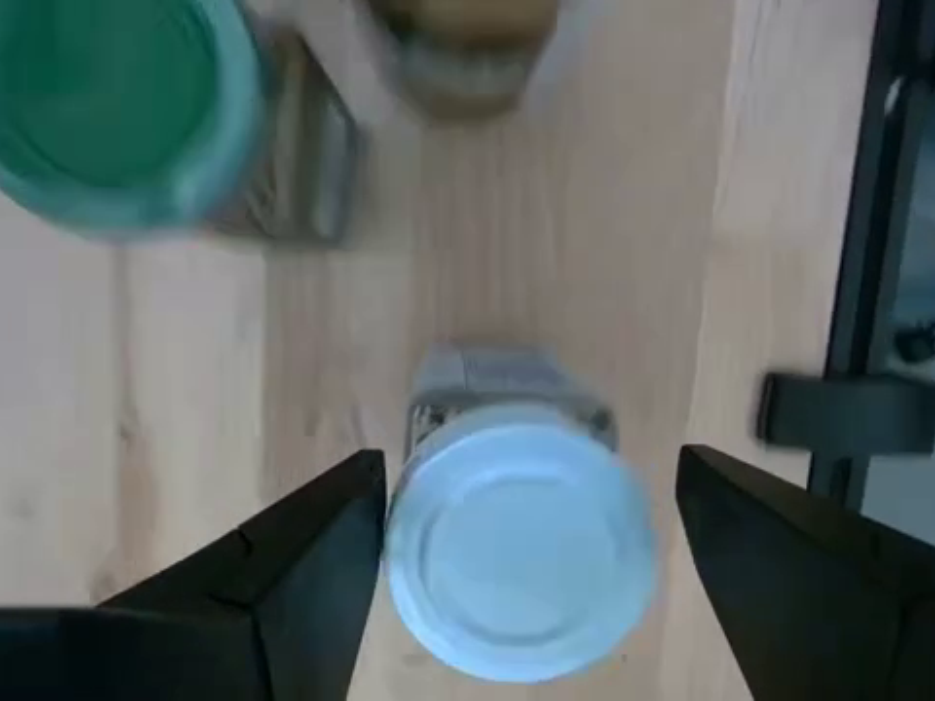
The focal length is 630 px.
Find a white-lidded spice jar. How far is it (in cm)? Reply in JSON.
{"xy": [519, 550], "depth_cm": 10.1}
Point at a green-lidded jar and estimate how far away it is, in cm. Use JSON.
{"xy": [104, 98], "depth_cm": 9.1}
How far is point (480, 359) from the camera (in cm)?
17.9
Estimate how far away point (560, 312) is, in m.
0.209
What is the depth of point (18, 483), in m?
0.214
